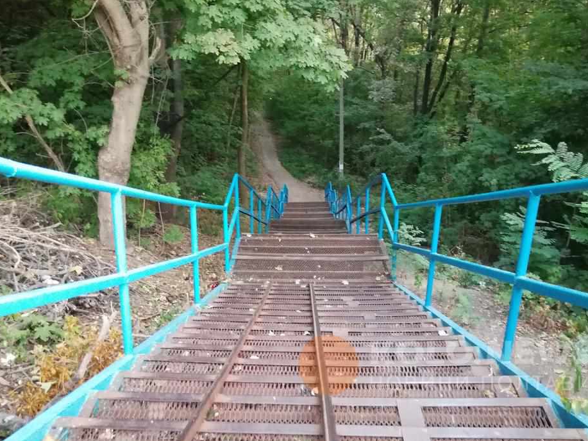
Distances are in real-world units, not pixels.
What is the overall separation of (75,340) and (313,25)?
573 centimetres

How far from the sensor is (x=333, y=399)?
1926mm

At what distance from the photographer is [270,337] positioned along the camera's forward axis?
2.97 meters

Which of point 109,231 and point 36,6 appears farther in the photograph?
point 36,6

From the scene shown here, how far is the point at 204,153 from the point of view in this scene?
15663 mm

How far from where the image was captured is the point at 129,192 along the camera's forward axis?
234cm

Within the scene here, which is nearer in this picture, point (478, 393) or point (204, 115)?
point (478, 393)

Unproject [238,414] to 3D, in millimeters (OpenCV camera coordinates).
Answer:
(-275, 955, 1859)

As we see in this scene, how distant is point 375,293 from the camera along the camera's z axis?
4.66 metres

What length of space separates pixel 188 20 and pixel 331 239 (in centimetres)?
402

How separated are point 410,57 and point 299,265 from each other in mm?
12520

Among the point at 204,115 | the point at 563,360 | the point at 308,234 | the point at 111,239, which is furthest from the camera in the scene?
the point at 204,115

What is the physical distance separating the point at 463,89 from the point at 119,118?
14.5 m

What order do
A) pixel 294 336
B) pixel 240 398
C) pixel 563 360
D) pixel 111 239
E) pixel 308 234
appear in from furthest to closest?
1. pixel 308 234
2. pixel 111 239
3. pixel 563 360
4. pixel 294 336
5. pixel 240 398

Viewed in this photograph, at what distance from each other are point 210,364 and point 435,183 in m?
11.9

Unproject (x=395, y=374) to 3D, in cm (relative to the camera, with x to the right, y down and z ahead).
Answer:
(63, 95, 233)

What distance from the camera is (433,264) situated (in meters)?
3.78

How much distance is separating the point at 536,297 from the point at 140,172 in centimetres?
685

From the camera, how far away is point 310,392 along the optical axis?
2117 mm

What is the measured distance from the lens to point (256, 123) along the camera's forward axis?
96.2 feet

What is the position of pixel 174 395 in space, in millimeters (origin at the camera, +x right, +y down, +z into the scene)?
(-610, 892, 1925)

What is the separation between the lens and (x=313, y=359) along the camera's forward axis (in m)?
2.52

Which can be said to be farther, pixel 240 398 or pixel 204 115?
pixel 204 115
